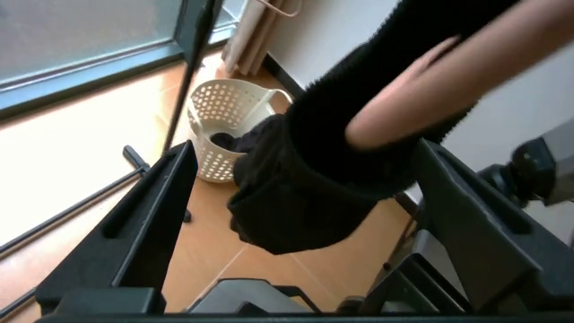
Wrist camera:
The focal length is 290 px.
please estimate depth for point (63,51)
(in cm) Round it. It's about 110 cm away.
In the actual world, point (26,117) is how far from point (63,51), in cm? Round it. approx 28 cm
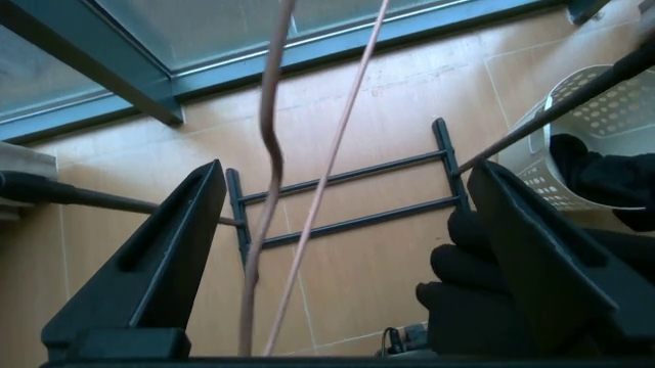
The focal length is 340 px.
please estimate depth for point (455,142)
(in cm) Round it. It's about 112 cm away.
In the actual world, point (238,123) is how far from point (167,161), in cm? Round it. approx 29 cm
